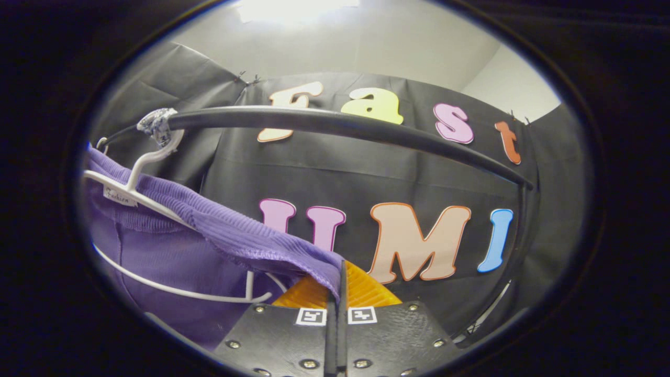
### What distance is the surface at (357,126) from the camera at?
95 millimetres

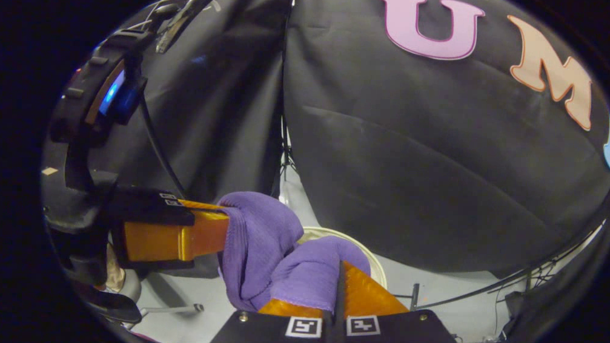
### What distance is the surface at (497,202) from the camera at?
346 millimetres

